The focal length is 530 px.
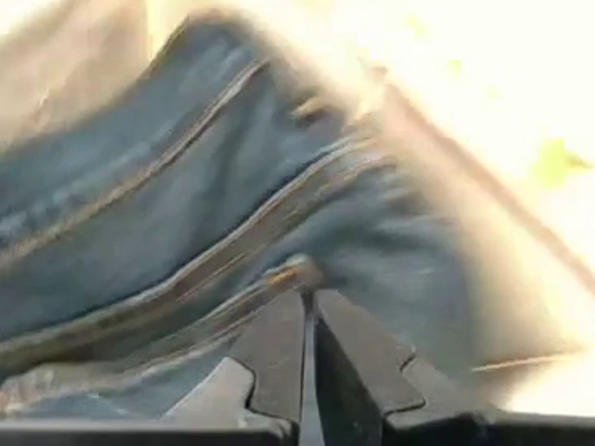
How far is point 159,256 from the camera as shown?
0.20 m

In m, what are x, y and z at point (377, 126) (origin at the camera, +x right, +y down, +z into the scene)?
(0.031, -0.038, 0.211)

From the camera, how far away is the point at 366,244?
0.656 feet

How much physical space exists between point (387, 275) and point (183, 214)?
8.3 cm

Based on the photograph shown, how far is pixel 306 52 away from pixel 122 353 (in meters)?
0.14

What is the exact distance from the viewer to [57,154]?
194 millimetres

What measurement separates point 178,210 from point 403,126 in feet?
0.31

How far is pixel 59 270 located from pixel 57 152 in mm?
45

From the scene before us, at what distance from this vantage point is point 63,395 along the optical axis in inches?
7.55

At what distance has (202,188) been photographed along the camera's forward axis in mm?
209

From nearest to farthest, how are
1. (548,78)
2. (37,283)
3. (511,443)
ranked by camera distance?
(511,443) → (37,283) → (548,78)

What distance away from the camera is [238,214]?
0.21 meters

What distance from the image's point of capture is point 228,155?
0.21m

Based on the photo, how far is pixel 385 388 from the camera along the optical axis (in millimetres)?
66

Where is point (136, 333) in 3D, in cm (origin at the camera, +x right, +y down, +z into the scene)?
(-6.5, 4.5, 20.6)

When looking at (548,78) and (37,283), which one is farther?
(548,78)

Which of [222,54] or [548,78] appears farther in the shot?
[548,78]

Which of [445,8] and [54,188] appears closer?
[54,188]

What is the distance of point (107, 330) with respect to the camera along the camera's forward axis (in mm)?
200

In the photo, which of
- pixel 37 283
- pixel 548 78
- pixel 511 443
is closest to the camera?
pixel 511 443

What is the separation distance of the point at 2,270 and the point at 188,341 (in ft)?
0.25

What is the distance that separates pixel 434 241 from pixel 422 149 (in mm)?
37

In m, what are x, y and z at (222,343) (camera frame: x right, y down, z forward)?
(-0.031, 0.049, 0.212)
